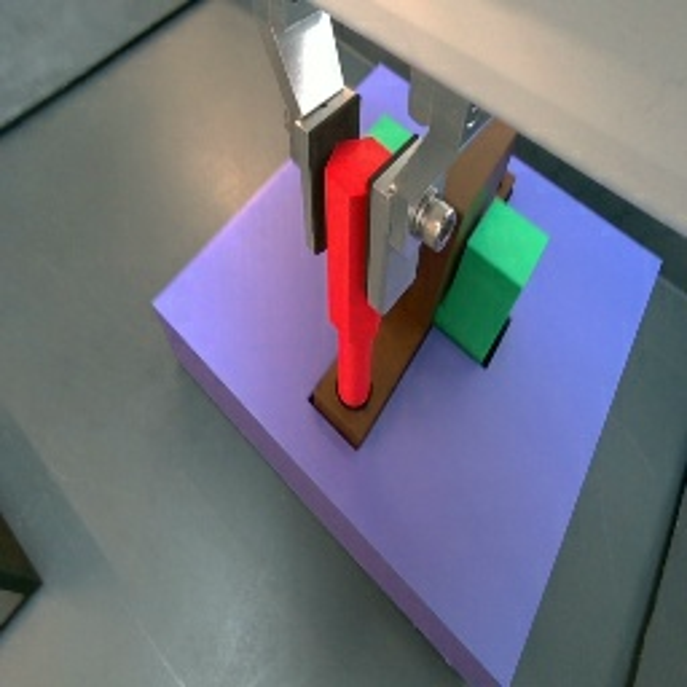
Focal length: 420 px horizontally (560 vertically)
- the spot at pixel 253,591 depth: 0.236 m.
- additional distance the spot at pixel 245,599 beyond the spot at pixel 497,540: 0.034 m.
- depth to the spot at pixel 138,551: 0.241 m.
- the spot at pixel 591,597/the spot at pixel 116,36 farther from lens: The spot at pixel 116,36.
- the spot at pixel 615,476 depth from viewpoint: 0.274 m.
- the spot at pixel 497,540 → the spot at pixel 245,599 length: 0.138 m.
